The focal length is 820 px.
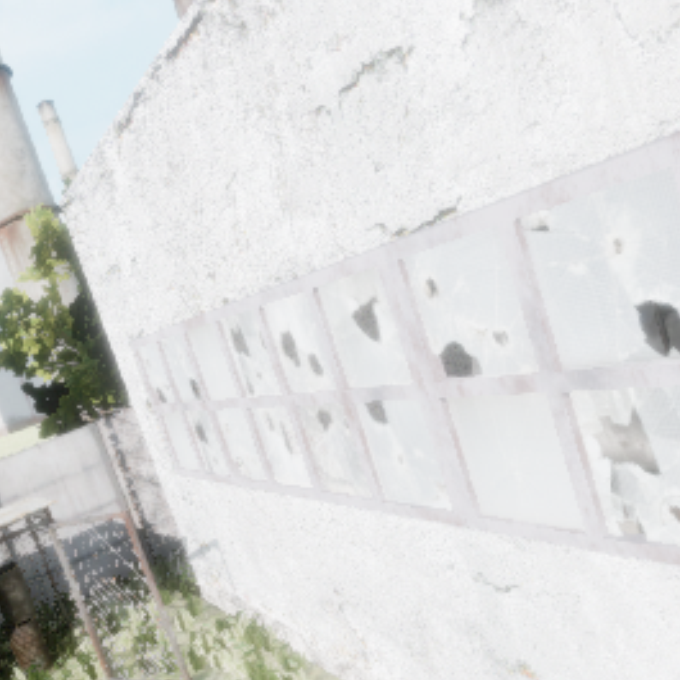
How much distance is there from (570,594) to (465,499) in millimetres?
1170

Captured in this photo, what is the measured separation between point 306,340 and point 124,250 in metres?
5.21

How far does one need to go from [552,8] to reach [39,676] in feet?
41.3

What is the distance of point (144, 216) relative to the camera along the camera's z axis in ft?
37.1

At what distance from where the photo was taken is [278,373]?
9.44 metres

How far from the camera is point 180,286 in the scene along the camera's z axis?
11008mm

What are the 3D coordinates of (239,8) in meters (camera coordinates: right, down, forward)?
(-0.96, -2.85, 7.69)

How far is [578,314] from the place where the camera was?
13460 mm

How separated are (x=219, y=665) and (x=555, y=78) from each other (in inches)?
388

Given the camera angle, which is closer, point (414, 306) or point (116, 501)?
point (414, 306)

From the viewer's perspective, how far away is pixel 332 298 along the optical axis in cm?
1718

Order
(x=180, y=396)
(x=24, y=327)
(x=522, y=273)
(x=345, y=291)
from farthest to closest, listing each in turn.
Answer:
(x=24, y=327), (x=345, y=291), (x=180, y=396), (x=522, y=273)

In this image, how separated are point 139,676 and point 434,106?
404 inches

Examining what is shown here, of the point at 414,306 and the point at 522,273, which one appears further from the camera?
the point at 414,306

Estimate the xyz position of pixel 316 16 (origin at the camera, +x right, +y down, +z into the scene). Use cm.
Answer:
(-26, -242, 682)

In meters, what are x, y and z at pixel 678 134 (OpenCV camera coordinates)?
(1.61, -0.97, 4.75)

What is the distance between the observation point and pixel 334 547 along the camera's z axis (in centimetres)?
957

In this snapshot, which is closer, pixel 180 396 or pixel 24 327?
pixel 180 396

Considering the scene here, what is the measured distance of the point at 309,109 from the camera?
23.9ft

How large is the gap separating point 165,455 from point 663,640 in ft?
32.9

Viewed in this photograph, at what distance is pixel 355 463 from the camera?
56.1 feet

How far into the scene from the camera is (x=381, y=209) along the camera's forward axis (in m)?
6.88

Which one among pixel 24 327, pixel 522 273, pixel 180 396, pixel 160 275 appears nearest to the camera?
pixel 522 273
